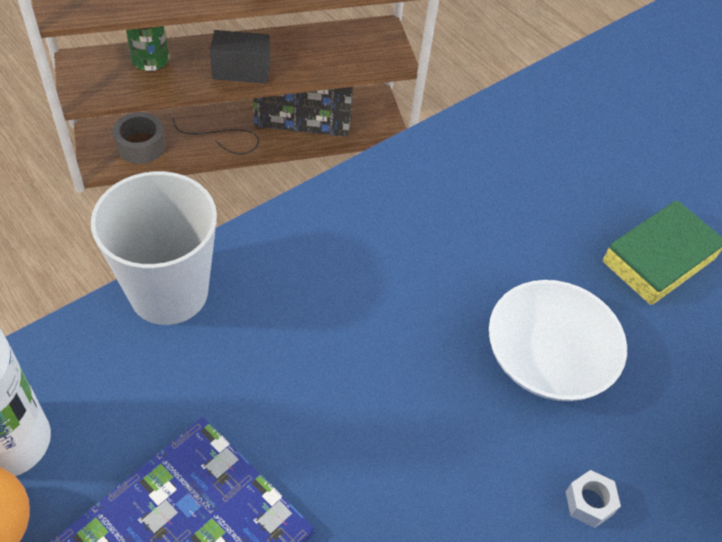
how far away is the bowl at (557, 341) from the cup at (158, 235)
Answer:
about 33.7 centimetres
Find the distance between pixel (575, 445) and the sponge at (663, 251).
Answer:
about 19.7 centimetres
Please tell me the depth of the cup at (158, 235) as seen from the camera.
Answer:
about 70.6 centimetres
